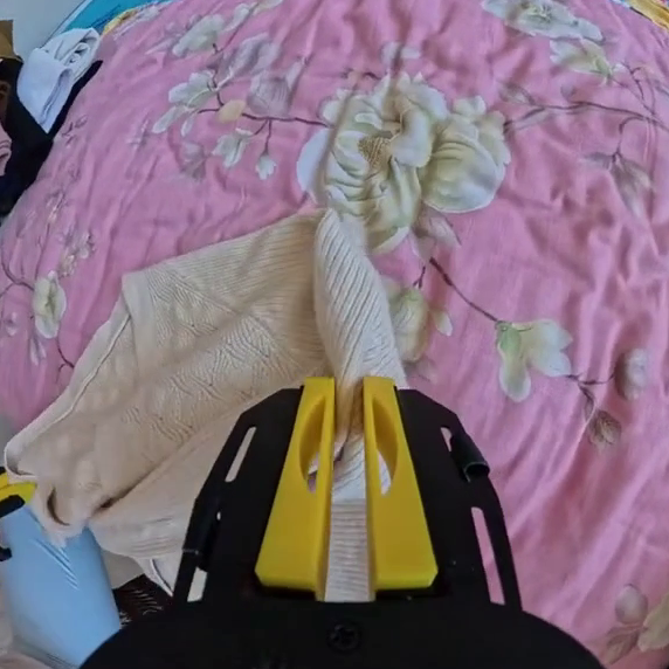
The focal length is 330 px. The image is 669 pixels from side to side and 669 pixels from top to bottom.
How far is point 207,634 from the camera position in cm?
3.7

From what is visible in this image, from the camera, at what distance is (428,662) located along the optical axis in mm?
33

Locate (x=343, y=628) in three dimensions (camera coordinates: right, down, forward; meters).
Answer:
(0.001, 0.047, 0.039)

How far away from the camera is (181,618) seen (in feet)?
0.129

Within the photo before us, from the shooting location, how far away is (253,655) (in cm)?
3.5

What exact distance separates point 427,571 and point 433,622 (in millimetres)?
14

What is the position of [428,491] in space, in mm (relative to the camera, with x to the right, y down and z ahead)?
(23, 37, 71)

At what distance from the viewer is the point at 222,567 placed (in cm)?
5.4

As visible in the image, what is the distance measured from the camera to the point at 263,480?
7.6 cm

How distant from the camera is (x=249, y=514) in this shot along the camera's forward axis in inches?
2.63

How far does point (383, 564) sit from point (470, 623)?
21mm

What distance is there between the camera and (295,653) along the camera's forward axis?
0.116 feet

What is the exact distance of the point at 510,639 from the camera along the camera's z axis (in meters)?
0.034

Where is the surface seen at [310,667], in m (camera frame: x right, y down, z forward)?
(-0.004, 0.049, 0.033)
